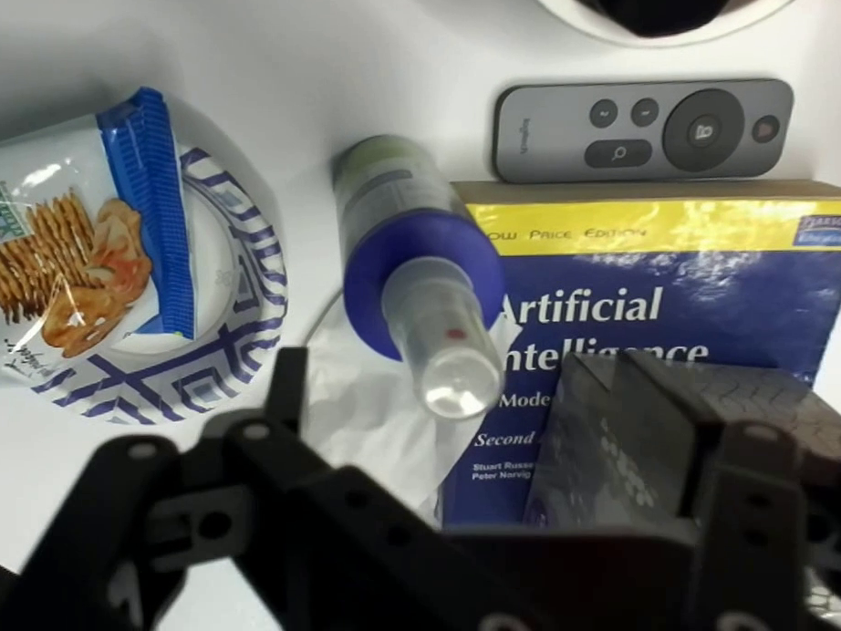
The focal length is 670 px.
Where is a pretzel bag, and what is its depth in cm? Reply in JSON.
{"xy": [20, 257], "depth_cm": 27.3}
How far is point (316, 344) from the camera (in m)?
0.353
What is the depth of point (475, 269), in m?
0.197
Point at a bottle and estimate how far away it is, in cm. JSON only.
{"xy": [416, 239], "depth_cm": 19.5}
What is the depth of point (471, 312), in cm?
17.1
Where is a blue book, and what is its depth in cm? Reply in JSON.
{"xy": [669, 274], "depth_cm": 30.6}
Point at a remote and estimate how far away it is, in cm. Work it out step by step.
Position in the image: (645, 130)
Edge pixels: (493, 135), (788, 127)
Span in the image = sqrt((788 - 493)**2 + (135 - 127)**2) = 295 px
Actual span ~ 14.0 cm
Distance from the camera = focal length * actual span / span in the image = 670 * 14.0 / 295 = 31.8 cm
